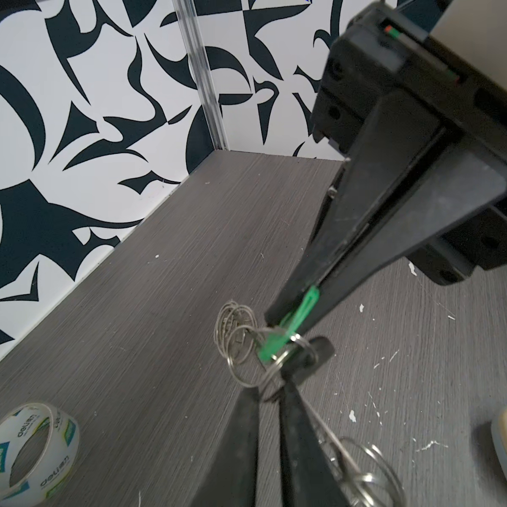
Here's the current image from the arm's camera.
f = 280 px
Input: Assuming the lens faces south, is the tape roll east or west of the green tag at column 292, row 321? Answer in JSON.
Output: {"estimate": "east"}
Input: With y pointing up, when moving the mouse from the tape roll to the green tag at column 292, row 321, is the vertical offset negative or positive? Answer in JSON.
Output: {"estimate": "positive"}
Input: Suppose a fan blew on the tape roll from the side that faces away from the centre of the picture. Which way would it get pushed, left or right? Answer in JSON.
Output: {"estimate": "right"}
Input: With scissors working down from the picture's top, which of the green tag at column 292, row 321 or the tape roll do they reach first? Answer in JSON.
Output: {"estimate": "the green tag"}
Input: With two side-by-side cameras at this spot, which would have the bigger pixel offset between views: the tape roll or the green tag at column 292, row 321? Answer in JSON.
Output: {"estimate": "the green tag"}
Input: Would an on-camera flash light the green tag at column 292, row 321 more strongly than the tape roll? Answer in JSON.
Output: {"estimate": "yes"}
